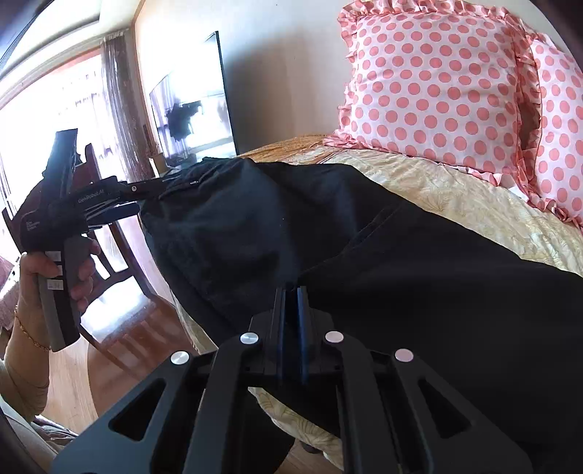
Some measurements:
Input: what's the real distance the spot at x=126, y=210 to the spot at x=445, y=138
Output: 55.1cm
Input: How far is the spot at x=415, y=330 to the spot at x=284, y=193?
Output: 19.3cm
Input: Which object has the greater depth, the spot at x=321, y=95 or the spot at x=415, y=330?
Output: the spot at x=321, y=95
Input: Say whether the spot at x=284, y=193 is located less than 40cm from the camera that shot this. Reply YES or NO.
Output: YES
Input: Depth reading at the spot at x=198, y=81?
Output: 78.2cm
Input: From the camera's point of view, how much farther is the spot at x=126, y=210 than the spot at x=259, y=236?
Output: 3.7cm
Input: Find the real distance, not the image one, between the spot at x=259, y=236 and the spot at x=198, y=81.
Output: 99.6cm
